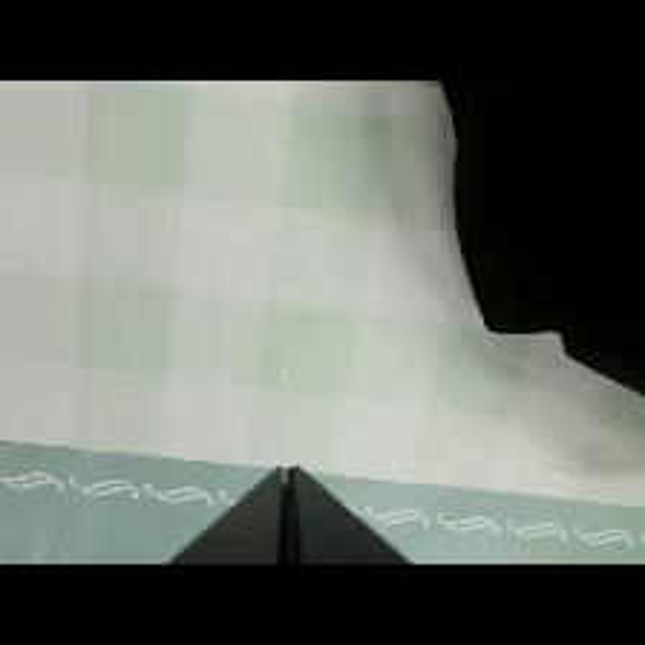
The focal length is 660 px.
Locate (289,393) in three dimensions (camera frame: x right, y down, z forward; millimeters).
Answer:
(4, 16, 312)

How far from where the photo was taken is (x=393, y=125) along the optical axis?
0.900ft

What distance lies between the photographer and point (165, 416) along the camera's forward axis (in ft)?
1.027

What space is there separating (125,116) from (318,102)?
0.258 ft

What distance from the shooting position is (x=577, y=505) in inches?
13.34

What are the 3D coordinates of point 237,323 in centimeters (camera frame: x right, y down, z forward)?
(-1.9, -1.6, 29.9)

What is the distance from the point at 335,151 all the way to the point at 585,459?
196mm

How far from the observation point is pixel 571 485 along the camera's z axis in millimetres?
335

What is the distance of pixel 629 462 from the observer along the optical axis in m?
0.331

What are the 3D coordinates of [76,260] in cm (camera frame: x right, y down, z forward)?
(-8.8, -4.2, 28.6)

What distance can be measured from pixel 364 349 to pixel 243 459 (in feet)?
0.262

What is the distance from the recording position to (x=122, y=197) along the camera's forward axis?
278 mm

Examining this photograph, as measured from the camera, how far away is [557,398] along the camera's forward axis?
0.318 metres

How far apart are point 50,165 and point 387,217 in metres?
0.143

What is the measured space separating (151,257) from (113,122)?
2.23 inches

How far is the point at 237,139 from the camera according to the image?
27.3 cm

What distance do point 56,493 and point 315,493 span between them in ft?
0.649

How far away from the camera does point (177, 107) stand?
0.268 metres
